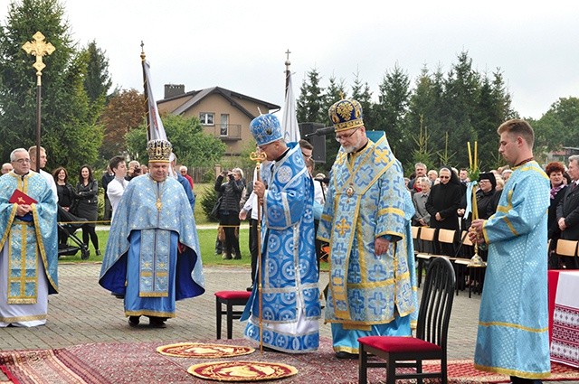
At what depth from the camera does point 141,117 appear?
64.7 meters

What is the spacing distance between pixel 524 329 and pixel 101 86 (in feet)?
217

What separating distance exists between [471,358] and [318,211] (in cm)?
194

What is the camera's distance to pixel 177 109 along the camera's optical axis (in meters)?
67.2

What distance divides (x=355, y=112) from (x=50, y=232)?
4638 mm

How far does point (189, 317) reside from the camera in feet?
38.0

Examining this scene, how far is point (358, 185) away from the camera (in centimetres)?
789

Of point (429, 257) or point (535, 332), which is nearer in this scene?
point (535, 332)

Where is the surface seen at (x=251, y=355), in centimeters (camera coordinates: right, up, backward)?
(-31, -134, -812)

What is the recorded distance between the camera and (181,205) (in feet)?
35.4

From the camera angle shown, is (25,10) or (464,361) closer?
(464,361)

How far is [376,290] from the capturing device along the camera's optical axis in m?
7.76

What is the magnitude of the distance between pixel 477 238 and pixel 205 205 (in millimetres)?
25897

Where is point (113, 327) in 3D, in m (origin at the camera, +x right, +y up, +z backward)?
(-1.89, -1.46, -10.67)

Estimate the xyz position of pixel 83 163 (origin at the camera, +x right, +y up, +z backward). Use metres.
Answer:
(-7.72, 1.05, -37.31)

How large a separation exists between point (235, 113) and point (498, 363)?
61.7 meters

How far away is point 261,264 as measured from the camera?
8.26 meters

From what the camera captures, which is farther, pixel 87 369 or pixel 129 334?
pixel 129 334

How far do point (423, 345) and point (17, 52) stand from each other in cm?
3242

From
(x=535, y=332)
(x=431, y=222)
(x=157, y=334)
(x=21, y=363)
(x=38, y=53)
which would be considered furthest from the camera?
(x=431, y=222)

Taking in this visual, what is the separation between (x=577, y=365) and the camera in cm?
827

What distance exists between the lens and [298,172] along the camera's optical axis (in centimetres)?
819

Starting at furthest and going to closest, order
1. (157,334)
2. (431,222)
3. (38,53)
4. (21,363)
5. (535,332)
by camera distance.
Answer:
(431,222), (38,53), (157,334), (21,363), (535,332)
